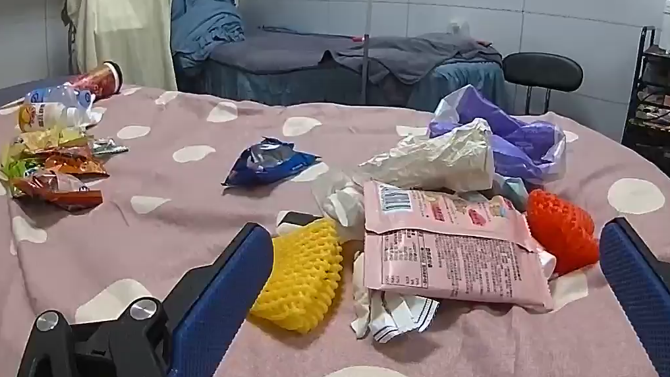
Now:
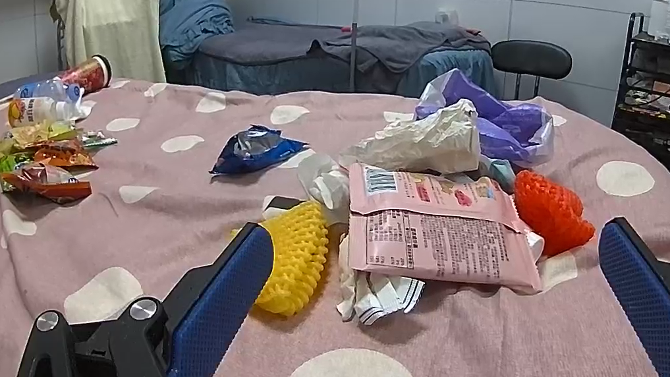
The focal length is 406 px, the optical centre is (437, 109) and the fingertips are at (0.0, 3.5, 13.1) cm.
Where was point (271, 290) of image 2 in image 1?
[286, 308]
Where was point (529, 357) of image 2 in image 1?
out of view
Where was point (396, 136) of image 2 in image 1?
[411, 154]
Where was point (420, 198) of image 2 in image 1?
[435, 217]
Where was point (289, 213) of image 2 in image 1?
[303, 229]
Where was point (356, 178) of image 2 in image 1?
[371, 197]
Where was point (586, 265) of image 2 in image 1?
[596, 284]
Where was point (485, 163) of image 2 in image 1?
[499, 181]
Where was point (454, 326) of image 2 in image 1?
[467, 345]
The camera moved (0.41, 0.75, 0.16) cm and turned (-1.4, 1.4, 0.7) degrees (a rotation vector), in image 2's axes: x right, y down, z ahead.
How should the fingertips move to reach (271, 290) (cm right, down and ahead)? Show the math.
In image 1: (286, 308)
Lens distortion: too large to triangulate
Depth ~ 20.3 cm
Right of the camera ~ -9.6 cm
Down from the camera ~ 10.5 cm
Offset = (right, down, depth) - fingertips = (-9.6, 10.5, 20.3) - (0.0, 3.5, 13.1) = (-9.6, 7.0, 7.2) cm
Between the fingers? no
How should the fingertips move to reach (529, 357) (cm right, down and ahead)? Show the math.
In image 1: out of view, so can't triangulate
Depth ~ 17.4 cm
Right of the camera ~ 4.6 cm
Down from the camera ~ 12.6 cm
Offset = (right, down, depth) - fingertips = (4.6, 12.6, 17.4) - (0.0, 3.5, 13.1) = (4.6, 9.1, 4.3) cm
Between the fingers? no
